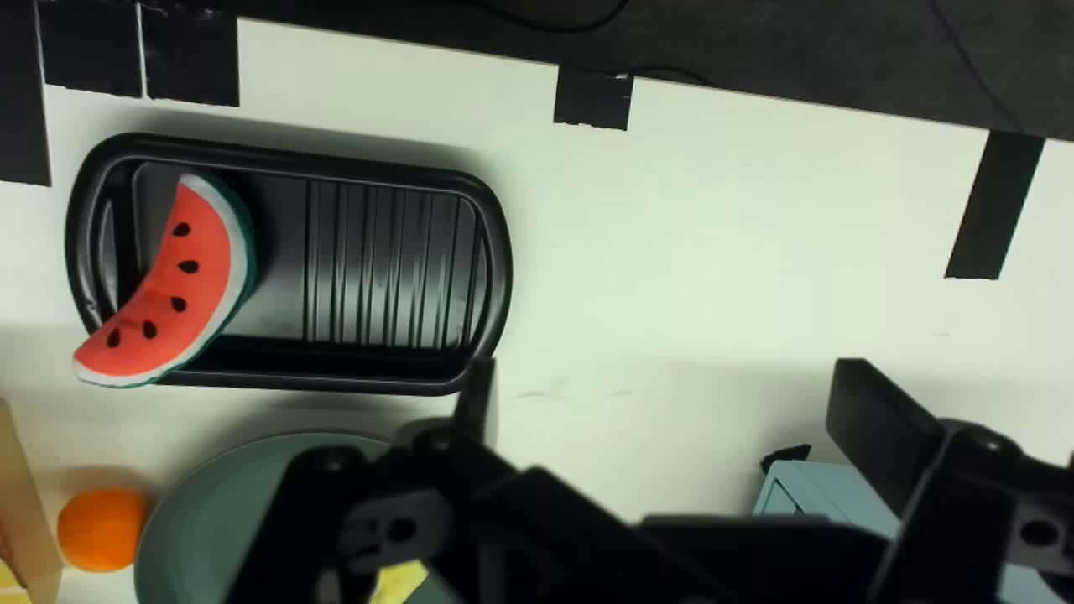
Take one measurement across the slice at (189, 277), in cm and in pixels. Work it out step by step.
True size ≈ 12.4 cm
Edges: (124, 386), (238, 197)
Apparent size = √((238 − 124)² + (386 − 197)²) = 221 px
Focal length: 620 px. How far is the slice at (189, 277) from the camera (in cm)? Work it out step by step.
Distance from the camera = focal length × true size / apparent size = 620 × 12.4 / 221 = 34.8 cm
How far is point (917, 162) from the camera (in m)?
0.443
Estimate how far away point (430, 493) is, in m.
0.109
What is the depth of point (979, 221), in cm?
46.9
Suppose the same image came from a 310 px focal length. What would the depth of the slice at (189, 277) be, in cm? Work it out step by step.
Distance from the camera = focal length × true size / apparent size = 310 × 12.4 / 221 = 17.4 cm
